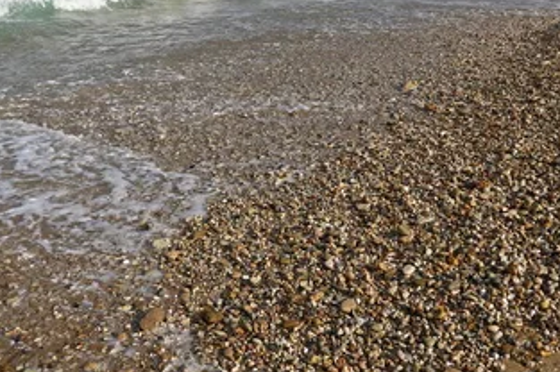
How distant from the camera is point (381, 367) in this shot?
12.0 ft

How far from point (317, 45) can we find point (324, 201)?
4.72m

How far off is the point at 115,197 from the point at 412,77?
400 centimetres

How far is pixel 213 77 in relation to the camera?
8218 mm

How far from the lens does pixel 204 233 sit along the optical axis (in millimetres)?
4948

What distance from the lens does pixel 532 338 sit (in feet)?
12.6

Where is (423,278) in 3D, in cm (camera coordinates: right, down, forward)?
(85, 54, 433)

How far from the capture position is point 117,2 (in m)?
12.8

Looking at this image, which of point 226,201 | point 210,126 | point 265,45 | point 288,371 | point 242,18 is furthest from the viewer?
point 242,18

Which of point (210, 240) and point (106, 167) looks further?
point (106, 167)

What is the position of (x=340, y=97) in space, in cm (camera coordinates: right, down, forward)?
(64, -94, 752)

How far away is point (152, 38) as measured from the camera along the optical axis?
10.2 meters

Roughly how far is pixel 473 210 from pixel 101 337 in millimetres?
2638

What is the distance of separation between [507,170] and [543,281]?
1544 mm

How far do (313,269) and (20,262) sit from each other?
6.27ft

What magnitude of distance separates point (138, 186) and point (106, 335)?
1.87 meters

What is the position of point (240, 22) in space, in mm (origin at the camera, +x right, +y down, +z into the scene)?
(-627, -2604, 11159)

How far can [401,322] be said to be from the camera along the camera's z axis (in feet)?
12.9

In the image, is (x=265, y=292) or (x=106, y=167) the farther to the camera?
(x=106, y=167)

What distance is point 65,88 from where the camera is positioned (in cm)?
790

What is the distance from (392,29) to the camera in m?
10.4

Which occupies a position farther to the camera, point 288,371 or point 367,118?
point 367,118

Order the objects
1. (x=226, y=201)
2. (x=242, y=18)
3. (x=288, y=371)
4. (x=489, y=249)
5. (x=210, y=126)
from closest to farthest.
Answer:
1. (x=288, y=371)
2. (x=489, y=249)
3. (x=226, y=201)
4. (x=210, y=126)
5. (x=242, y=18)
